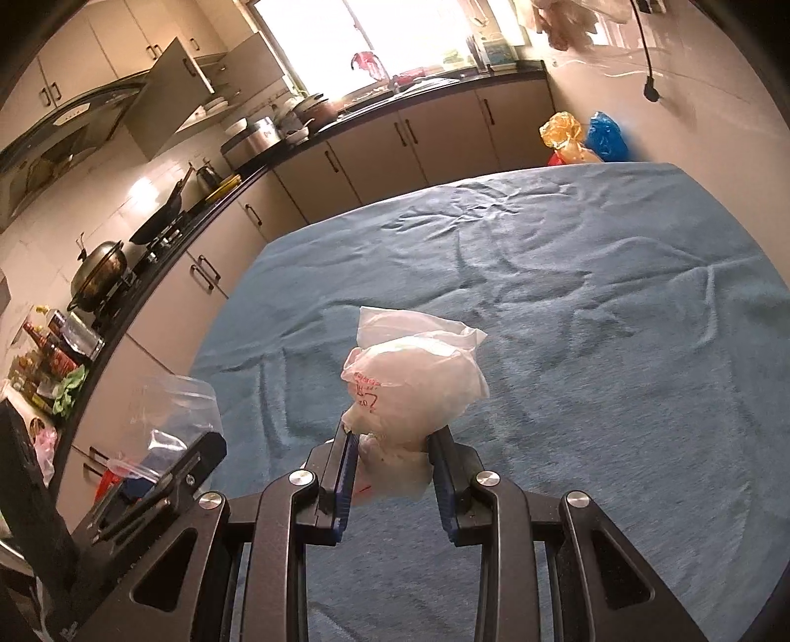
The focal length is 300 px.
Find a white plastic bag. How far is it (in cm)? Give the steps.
Location: (413, 375)
Edge pixels: (353, 403), (474, 400)
Apparent span = √((474 - 353)² + (403 - 400)²) = 121 px
Real span ≈ 4.1 cm
Distance from the camera = focal length · real span / apparent span = 300 · 4.1 / 121 = 10.2 cm
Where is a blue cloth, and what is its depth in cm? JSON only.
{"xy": [635, 353], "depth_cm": 14.6}
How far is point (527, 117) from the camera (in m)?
0.95
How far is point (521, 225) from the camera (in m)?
0.26
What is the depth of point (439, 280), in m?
0.26
